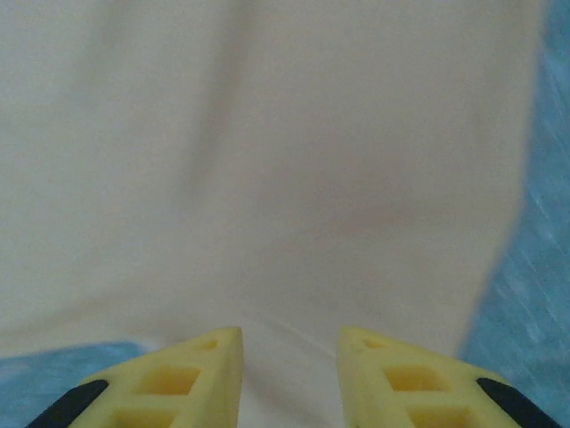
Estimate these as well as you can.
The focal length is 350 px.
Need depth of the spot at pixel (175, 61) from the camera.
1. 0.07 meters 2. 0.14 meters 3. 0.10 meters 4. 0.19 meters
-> 2
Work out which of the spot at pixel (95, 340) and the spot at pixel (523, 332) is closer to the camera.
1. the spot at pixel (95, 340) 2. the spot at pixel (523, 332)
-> 2
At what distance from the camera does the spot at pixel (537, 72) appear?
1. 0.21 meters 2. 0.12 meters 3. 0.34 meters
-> 2
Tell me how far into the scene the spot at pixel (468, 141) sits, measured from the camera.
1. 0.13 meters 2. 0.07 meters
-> 1
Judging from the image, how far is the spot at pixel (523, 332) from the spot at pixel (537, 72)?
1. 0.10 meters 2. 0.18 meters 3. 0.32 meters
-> 1
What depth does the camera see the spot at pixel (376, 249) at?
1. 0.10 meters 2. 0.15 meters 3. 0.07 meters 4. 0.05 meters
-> 2
